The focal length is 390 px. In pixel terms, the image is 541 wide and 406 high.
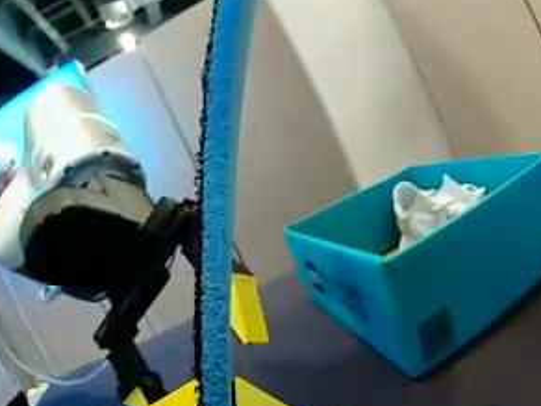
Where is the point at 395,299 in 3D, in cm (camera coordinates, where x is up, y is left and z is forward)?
(-8.9, -12.1, 35.2)

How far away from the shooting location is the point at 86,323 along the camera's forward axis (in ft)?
6.36

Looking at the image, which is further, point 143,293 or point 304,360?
point 304,360

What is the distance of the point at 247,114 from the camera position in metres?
1.79

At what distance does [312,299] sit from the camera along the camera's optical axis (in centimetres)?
70.1

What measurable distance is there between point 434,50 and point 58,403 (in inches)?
88.82

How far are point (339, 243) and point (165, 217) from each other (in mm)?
520

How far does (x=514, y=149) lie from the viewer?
189.5 centimetres

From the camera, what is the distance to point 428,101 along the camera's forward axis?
2032 millimetres

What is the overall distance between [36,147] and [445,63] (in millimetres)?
2119

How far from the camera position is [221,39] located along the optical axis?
0.234 feet

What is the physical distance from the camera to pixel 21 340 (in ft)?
6.12

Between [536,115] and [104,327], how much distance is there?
2293 mm

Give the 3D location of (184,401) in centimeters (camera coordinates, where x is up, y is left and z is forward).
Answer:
(-5.2, 2.2, 9.2)

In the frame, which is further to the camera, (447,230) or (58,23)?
(58,23)

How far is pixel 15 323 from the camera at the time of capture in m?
1.85

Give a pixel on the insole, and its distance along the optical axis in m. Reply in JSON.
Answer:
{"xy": [223, 152], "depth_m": 0.073}

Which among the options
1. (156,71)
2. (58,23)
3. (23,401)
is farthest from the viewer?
(58,23)
